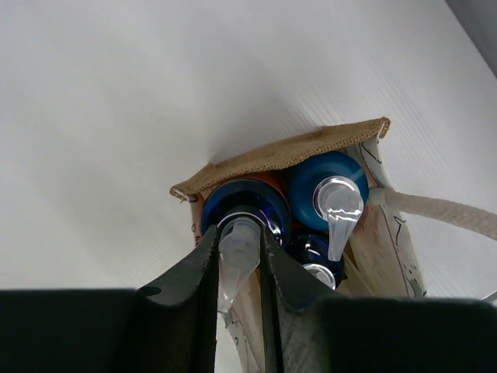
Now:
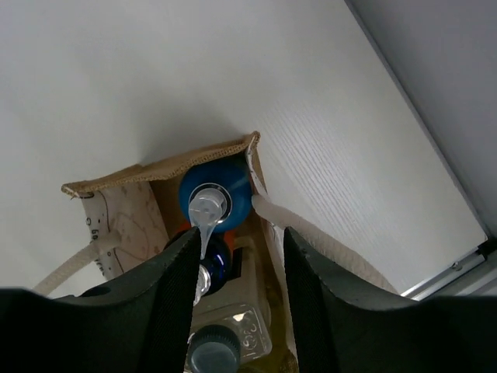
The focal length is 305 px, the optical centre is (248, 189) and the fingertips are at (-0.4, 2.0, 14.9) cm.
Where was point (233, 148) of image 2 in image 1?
[359, 137]
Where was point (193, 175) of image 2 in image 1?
[306, 167]
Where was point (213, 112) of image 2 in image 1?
[288, 103]
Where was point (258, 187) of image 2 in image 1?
[388, 178]
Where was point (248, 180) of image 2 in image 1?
[364, 171]
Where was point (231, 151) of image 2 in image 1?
[357, 140]
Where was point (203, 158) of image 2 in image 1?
[326, 148]
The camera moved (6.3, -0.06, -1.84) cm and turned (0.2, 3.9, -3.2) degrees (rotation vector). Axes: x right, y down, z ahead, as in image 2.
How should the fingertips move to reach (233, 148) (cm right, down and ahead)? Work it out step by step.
In image 1: (359, 137)
Lens distortion: small
With the camera's turn undone = (359, 137) rotated by (-0.2, -3.9, 3.2) degrees = (339, 145)
Shift in x = 339 - 233 = 106 px
Pixels from centre = 339 - 248 = 91 px
Depth = (focal length * move right - pixels from centre * move ahead) / shift = (305 * 6.3 - 91 * (-1.84)) / 106 = (1921.5 - (-167.44)) / 106 = 2088.94 / 106 = 19.7 cm
Right of the camera = (x - centre x) * depth / focal length = (233 - 248) * 19.7 / 305 = -1.0 cm
Down from the camera = (y - centre y) * depth / focal length = (148 - 189) * 19.7 / 305 = -2.6 cm
From the fingertips = (right, down, depth) - fingertips = (-1.0, -2.6, 19.7) - (-0.4, 2.0, 14.9) = (-0.6, -4.6, 4.8) cm
Between the fingers? no
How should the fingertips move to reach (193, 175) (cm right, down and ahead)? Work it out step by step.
In image 1: (306, 167)
Lens distortion: small
With the camera's turn undone = (306, 167) rotated by (-0.2, -3.9, 3.2) degrees = (286, 171)
Shift in x = 286 - 193 = 93 px
Pixels from centre = 286 - 248 = 38 px
Depth = (focal length * move right - pixels from centre * move ahead) / shift = (305 * 6.3 - 38 * (-1.84)) / 93 = (1921.5 - (-69.92)) / 93 = 1991.42 / 93 = 21.4 cm
Right of the camera = (x - centre x) * depth / focal length = (193 - 248) * 21.4 / 305 = -3.9 cm
Down from the camera = (y - centre y) * depth / focal length = (175 - 189) * 21.4 / 305 = -1.0 cm
From the fingertips = (right, down, depth) - fingertips = (-3.9, -1.0, 21.4) - (-0.4, 2.0, 14.9) = (-3.5, -3.0, 6.5) cm
Between the fingers? no
